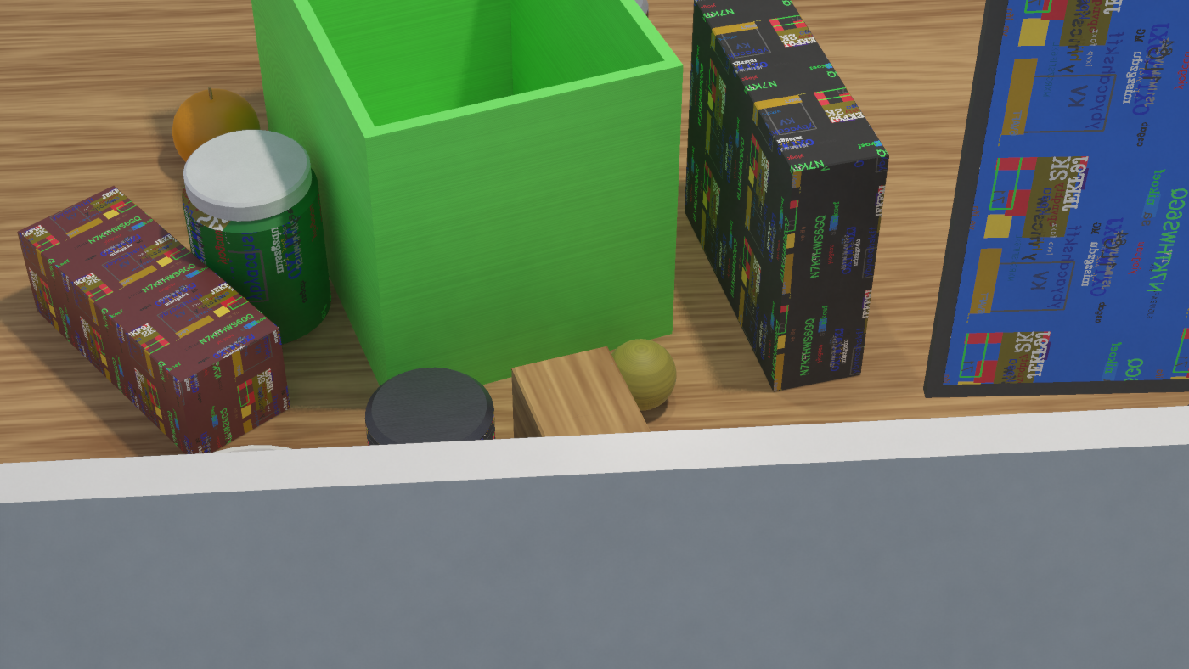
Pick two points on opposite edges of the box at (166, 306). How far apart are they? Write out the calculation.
Physical size ≈ 10.1 cm
Edge pixels: (102, 372), (205, 266)
Apparent size = √((205 − 102)² + (372 − 266)²) = 148 px
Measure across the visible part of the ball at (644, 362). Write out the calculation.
Physical size ≈ 4.4 cm
Edge pixels: (633, 340), (664, 401)
Apparent size = √((664 − 633)² + (401 − 340)²) = 68 px
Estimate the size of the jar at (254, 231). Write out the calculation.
Physical size ≈ 12.1 cm
Edge pixels: (243, 131), (264, 315)
Apparent size = √((264 − 243)² + (315 − 131)²) = 185 px
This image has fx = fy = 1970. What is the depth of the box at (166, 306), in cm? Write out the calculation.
Depth = focal length × physical size ÷ apparent size = 1970 × 10.1 ÷ 148 = 134.4 cm
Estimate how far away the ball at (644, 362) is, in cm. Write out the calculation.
Depth = focal length × physical size ÷ apparent size = 1970 × 4.4 ÷ 68 = 127.5 cm
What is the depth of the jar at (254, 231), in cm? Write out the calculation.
Depth = focal length × physical size ÷ apparent size = 1970 × 12.1 ÷ 185 = 128.8 cm
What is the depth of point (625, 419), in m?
1.162
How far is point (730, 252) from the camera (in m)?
1.335
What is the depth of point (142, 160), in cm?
147.8
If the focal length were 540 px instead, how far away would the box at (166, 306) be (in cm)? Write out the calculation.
Depth = focal length × physical size ÷ apparent size = 540 × 10.1 ÷ 148 = 36.9 cm
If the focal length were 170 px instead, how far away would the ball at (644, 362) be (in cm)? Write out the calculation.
Depth = focal length × physical size ÷ apparent size = 170 × 4.4 ÷ 68 = 11.0 cm
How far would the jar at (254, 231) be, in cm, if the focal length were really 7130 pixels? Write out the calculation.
Depth = focal length × physical size ÷ apparent size = 7130 × 12.1 ÷ 185 = 466.3 cm
